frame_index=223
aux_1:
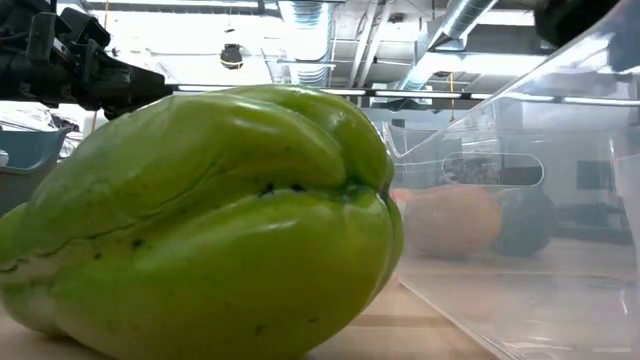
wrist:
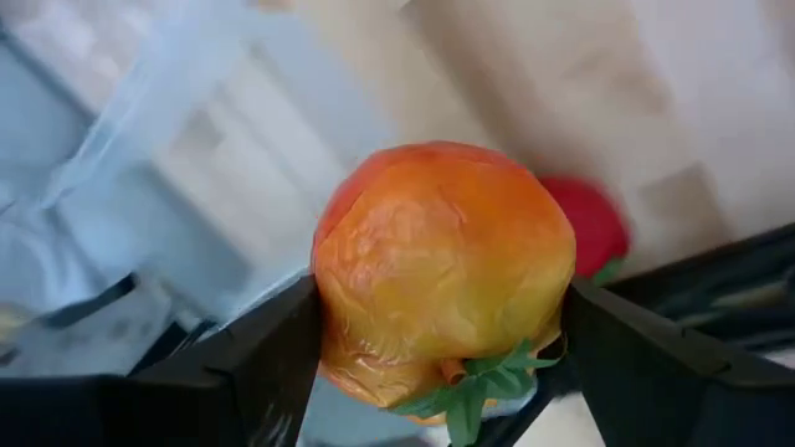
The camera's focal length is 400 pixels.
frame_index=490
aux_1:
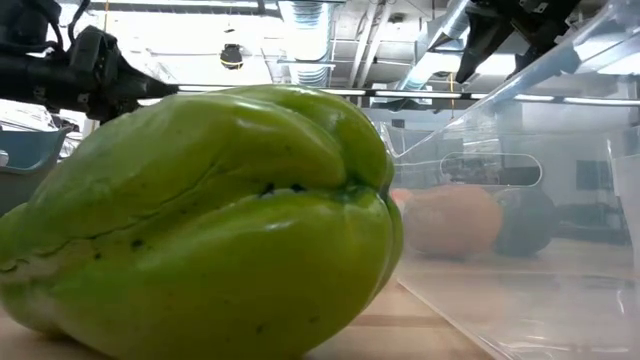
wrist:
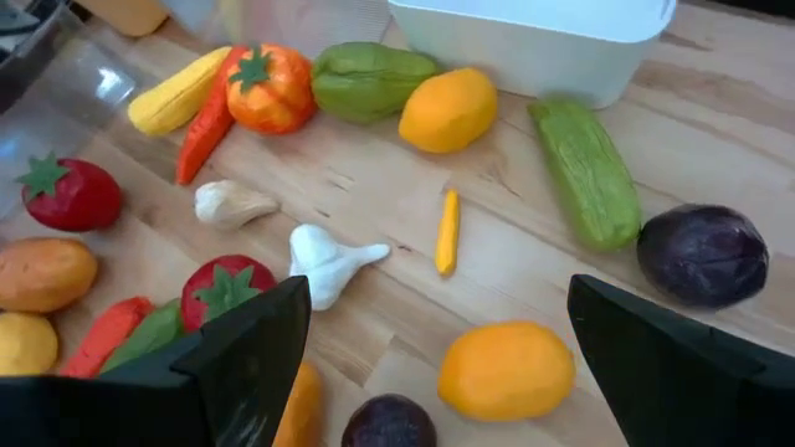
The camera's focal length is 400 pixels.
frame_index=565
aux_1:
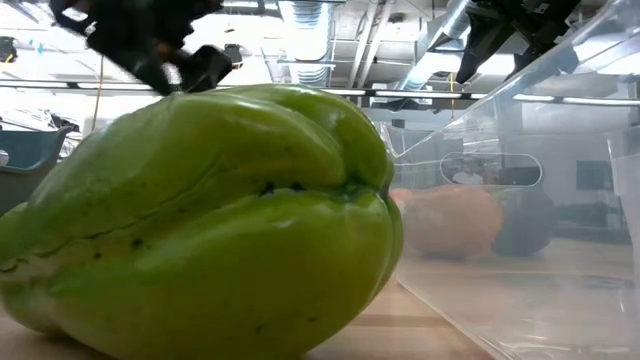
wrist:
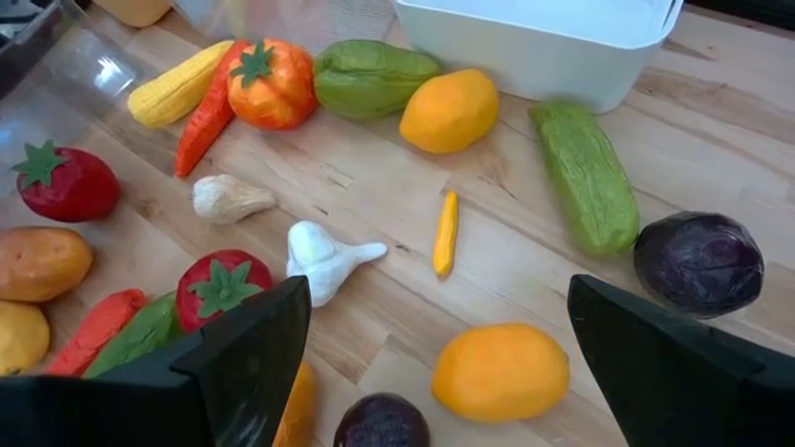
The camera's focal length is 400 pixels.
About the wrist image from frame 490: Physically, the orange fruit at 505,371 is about 77 millimetres in length.
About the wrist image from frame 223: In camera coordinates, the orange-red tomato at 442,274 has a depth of 87 millimetres.
